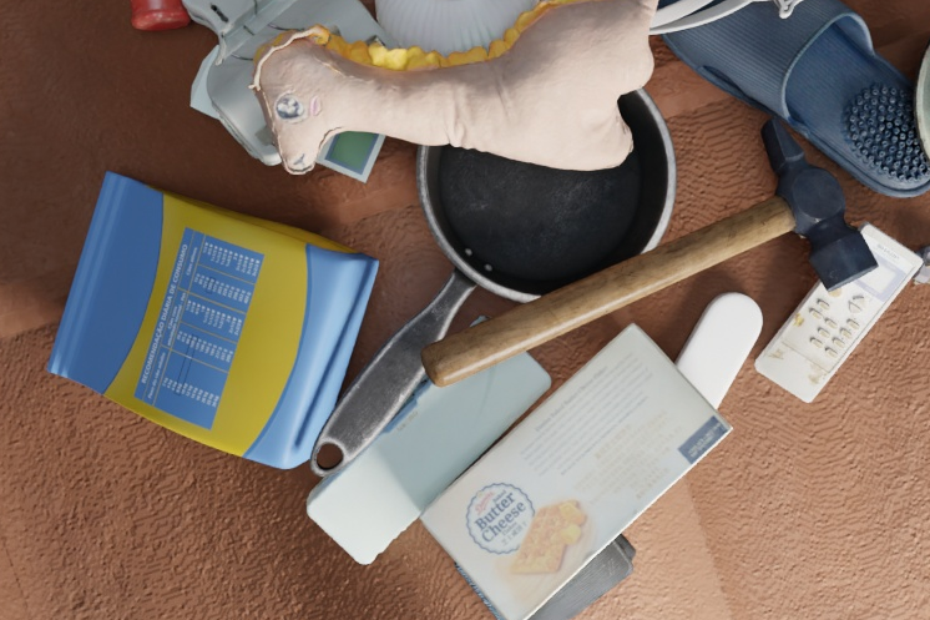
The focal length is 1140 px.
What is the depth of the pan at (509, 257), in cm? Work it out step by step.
Edge pixels: (318, 436), (676, 181)
Real size parallel to the image plane ≈ 30.9 cm
Apparent size = √((676 - 318)² + (436 - 181)²) = 440 px
Distance from the camera = focal length × real size / apparent size = 1140 × 30.9 / 440 = 80.1 cm
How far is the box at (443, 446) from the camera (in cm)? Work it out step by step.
Edge pixels: (333, 540), (526, 354)
Real size parallel to the image plane ≈ 19.8 cm
Apparent size = √((526 - 333)² + (540 - 354)²) = 268 px
Distance from the camera = focal length × real size / apparent size = 1140 × 19.8 / 268 = 84.2 cm
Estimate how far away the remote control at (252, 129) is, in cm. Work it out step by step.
Edge pixels: (207, 54), (365, 182)
Real size parallel to the image plane ≈ 14.8 cm
Apparent size = √((365 - 207)² + (182 - 54)²) = 203 px
Distance from the camera = focal length × real size / apparent size = 1140 × 14.8 / 203 = 83.1 cm
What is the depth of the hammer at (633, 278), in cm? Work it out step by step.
Edge pixels: (439, 385), (800, 146)
Real size parallel to the image plane ≈ 29.8 cm
Apparent size = √((800 - 439)² + (385 - 146)²) = 433 px
Distance from the camera = focal length × real size / apparent size = 1140 × 29.8 / 433 = 78.5 cm
